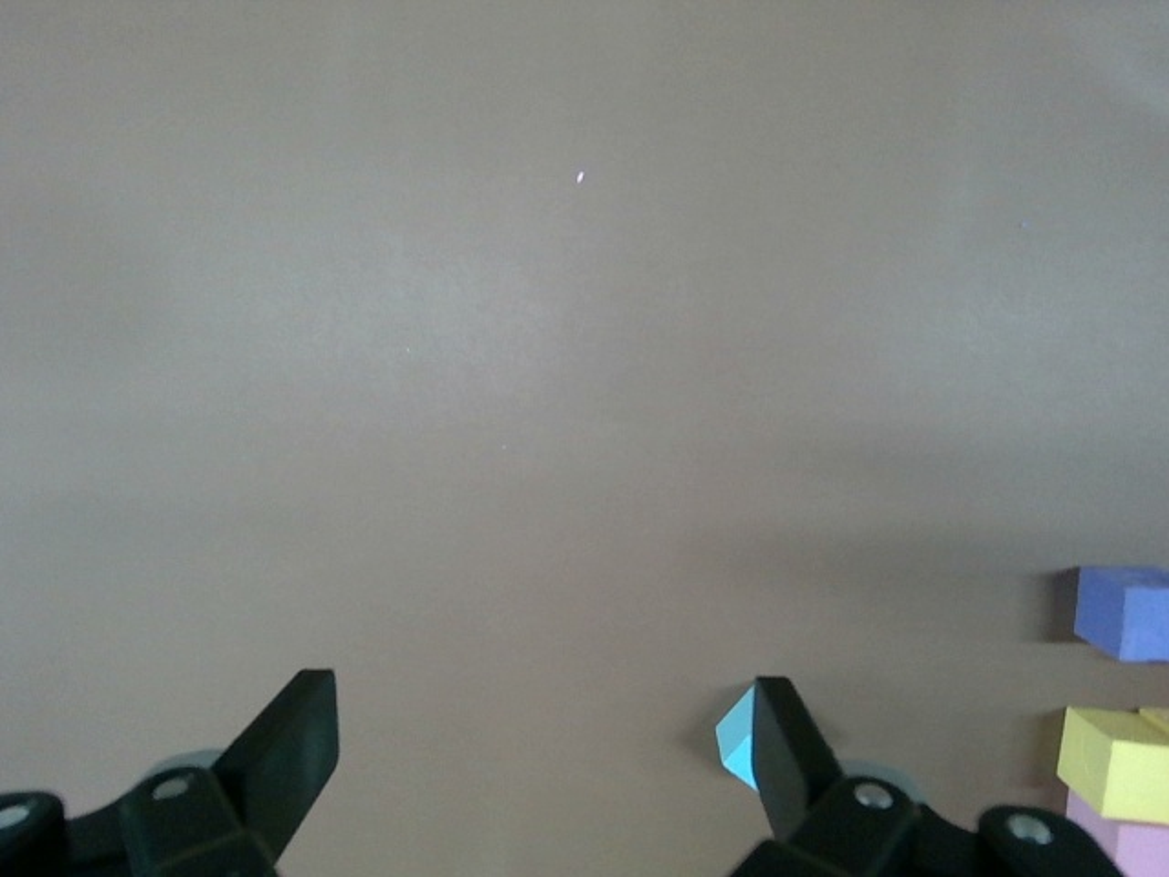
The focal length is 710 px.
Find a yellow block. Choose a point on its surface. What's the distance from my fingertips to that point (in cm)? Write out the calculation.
Where the fingertips would meet: at (545, 714), depth ≈ 16.4 cm
Yellow block: at (1115, 753), depth ≈ 54.8 cm
Ahead = object depth - fingertip depth = 54.8 - 16.4 = 38.4 cm
Right of the fingertips ≈ 42.0 cm
Down from the fingertips ≈ 17.8 cm
Distance = √(ahead² + right² + down²) = √(38.4² + 42.0² + 17.8²) = 59.6 cm
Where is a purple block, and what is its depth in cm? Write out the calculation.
Location: (1122, 603)
Opposite edges: (1121, 567), (1121, 660)
Span in the image = 660 - 567 = 93 px
True span ≈ 7.5 cm
Distance from the camera = focal length × true span / span in the image = 710 × 7.5 / 93 = 57.3 cm
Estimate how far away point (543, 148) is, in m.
0.589
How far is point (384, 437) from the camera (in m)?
0.626
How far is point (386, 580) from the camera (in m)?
0.641
